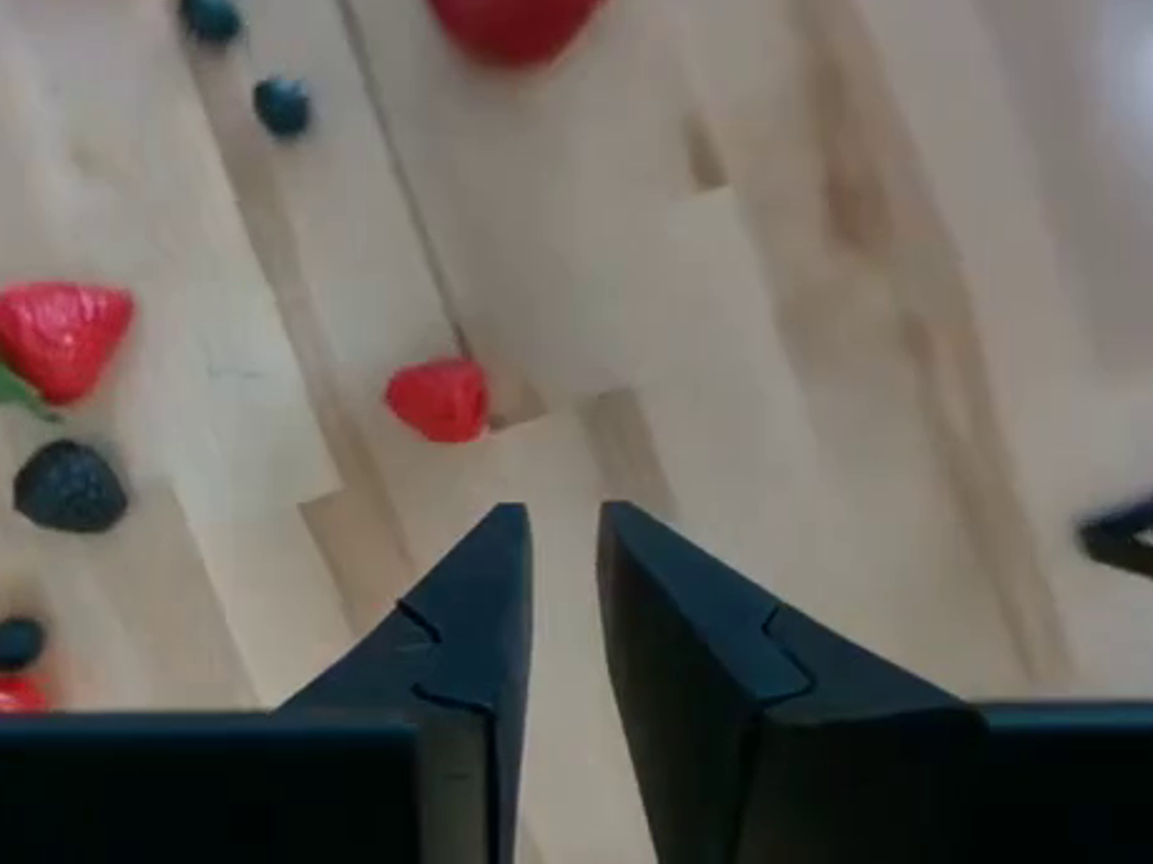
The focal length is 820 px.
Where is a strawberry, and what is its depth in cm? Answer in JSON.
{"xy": [438, 398], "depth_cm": 21.1}
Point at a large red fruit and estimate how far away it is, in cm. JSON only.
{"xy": [516, 6], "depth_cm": 19.5}
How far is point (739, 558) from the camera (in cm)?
23.7
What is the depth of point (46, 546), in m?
0.223
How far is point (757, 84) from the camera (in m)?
0.230
